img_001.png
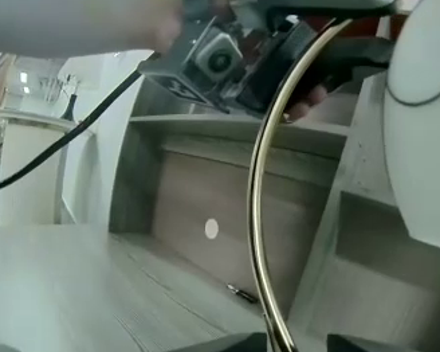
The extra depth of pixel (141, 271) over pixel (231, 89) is 25.6 centimeters.
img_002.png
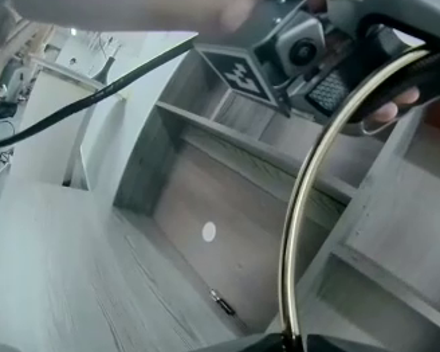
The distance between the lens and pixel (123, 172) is 65.7 centimeters.
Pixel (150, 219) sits 70.7 centimeters from the camera.
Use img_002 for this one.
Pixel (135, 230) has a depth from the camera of 59.7 centimeters.
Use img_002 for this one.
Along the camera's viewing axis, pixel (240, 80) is 17.4 centimeters out.
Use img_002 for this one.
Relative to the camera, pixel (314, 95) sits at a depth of 14.8 centimeters.
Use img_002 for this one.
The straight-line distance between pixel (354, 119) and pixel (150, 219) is 69.0 centimeters.
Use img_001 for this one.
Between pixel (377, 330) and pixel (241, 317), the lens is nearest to pixel (377, 330).
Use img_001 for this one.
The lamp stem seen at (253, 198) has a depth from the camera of 11.5 centimeters.
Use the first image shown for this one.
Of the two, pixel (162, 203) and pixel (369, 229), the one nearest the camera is pixel (369, 229).
